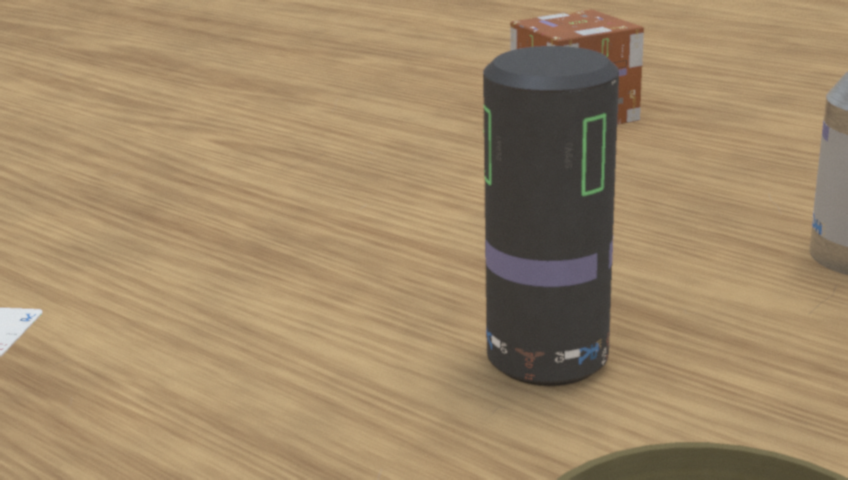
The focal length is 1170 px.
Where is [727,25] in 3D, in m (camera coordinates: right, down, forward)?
(0.271, -0.192, 1.047)

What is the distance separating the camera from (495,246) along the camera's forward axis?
47.5 centimetres

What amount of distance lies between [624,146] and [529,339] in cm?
31.2

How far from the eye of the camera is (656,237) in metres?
0.63

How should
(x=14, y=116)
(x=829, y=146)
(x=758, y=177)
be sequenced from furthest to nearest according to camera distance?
1. (x=14, y=116)
2. (x=758, y=177)
3. (x=829, y=146)

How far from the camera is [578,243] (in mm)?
462

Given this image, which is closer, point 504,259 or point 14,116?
point 504,259

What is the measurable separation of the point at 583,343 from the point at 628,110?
0.35 meters

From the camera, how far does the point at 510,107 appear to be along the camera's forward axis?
0.44m

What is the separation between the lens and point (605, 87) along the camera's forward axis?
0.44 meters

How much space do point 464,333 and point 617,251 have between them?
0.12m

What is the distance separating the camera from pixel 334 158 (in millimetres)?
759

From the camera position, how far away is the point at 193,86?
36.35 inches

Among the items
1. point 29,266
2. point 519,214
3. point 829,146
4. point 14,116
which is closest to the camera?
point 519,214

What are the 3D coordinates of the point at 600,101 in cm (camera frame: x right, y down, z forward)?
(6.7, -5.2, 44.3)

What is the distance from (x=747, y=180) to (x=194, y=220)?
12.88 inches

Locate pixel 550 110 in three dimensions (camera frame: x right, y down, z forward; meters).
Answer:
(0.047, -0.048, 0.438)

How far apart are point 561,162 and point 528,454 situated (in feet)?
0.37

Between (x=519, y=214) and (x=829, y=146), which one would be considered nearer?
(x=519, y=214)

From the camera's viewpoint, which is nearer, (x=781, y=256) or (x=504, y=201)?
(x=504, y=201)

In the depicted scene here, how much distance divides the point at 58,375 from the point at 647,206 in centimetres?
33.6

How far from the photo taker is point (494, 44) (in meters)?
1.01

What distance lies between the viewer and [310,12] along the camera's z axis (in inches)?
45.24
